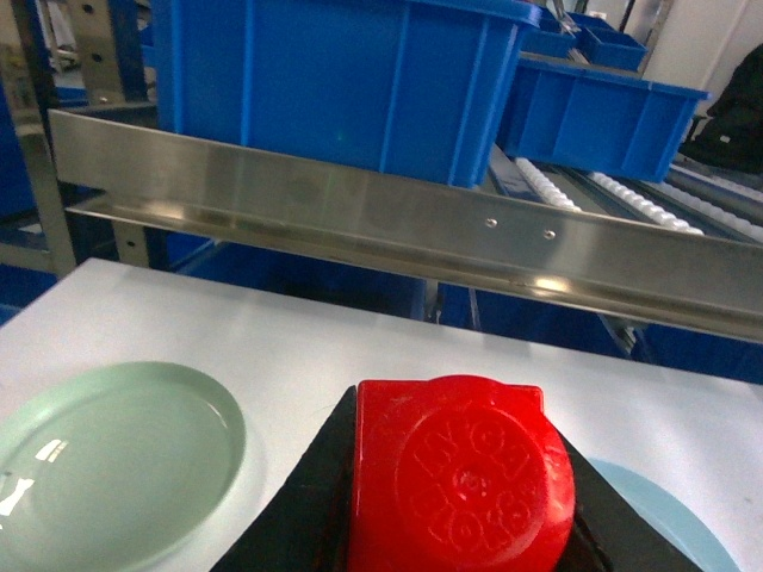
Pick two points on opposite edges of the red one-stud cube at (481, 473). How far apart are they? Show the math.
Physical size ≈ 3.1 cm
Edge pixels: (354, 473), (572, 473)
Size in pixels = 572 - 354 = 218 px
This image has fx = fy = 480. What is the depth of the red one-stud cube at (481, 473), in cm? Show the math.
Distance = focal length * physical size / size in pixels = 480 * 3.1 / 218 = 6.8 cm
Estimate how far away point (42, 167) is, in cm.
60.9
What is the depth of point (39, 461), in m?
0.348
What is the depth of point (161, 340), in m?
0.477
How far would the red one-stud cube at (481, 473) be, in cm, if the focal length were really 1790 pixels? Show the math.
Distance = focal length * physical size / size in pixels = 1790 * 3.1 / 218 = 25.5 cm
